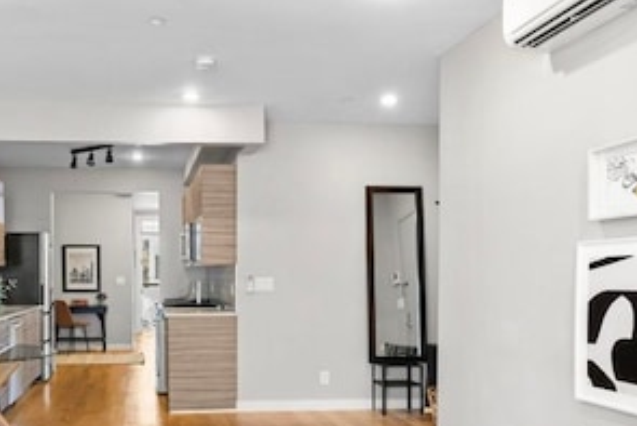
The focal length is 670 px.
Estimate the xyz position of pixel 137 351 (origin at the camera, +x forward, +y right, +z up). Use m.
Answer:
(9.79, -2.79, -2.12)

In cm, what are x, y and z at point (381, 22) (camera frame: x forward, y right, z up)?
(392, 30, 101)

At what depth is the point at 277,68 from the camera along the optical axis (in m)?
4.59

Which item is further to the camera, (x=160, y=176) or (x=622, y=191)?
(x=160, y=176)

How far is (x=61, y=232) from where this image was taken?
10147 mm

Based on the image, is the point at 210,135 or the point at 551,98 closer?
the point at 551,98

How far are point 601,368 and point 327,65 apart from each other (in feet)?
8.46

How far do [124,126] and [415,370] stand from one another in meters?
3.41

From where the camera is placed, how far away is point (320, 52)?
14.3 feet

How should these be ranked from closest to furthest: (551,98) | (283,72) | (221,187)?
(551,98) → (283,72) → (221,187)

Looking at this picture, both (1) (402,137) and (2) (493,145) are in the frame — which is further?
(1) (402,137)

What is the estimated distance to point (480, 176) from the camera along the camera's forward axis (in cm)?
395

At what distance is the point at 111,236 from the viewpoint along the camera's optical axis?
10.4 metres

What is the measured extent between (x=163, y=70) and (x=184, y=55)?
0.32 m

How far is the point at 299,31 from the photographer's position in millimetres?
3967

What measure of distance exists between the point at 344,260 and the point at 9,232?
449 cm

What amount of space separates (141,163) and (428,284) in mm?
3788

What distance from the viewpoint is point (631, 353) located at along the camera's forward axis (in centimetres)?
276

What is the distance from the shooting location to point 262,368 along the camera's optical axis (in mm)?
5926

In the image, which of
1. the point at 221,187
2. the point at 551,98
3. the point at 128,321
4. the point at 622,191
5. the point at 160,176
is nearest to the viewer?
the point at 622,191

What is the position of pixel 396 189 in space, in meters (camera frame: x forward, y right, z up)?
(6.41, 0.66, 0.19)

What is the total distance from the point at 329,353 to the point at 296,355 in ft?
0.98

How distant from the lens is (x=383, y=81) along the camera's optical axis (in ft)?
16.6
